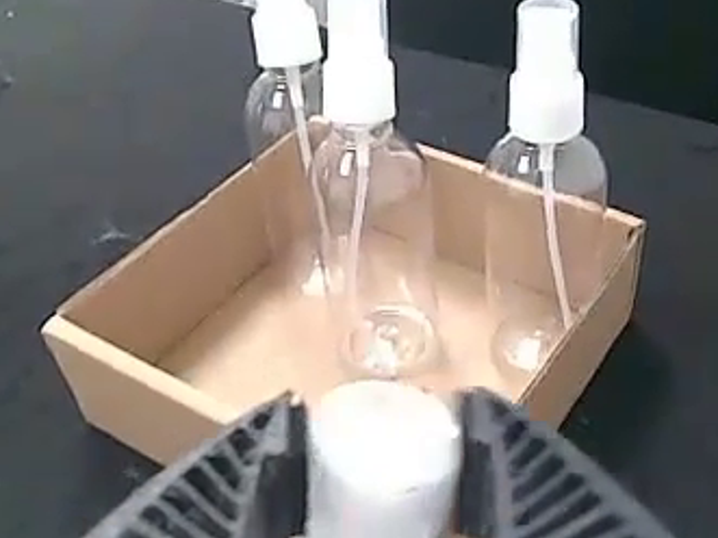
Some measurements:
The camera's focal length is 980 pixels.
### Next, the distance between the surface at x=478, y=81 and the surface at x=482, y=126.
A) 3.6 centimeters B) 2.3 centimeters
A)

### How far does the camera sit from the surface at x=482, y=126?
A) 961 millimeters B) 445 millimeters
B)

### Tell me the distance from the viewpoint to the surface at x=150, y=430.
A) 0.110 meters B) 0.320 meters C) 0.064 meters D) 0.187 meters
B)

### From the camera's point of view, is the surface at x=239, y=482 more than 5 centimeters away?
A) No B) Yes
B)

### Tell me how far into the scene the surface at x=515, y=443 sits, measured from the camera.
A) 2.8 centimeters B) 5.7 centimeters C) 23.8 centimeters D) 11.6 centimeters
D)

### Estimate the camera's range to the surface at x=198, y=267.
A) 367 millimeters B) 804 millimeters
A)

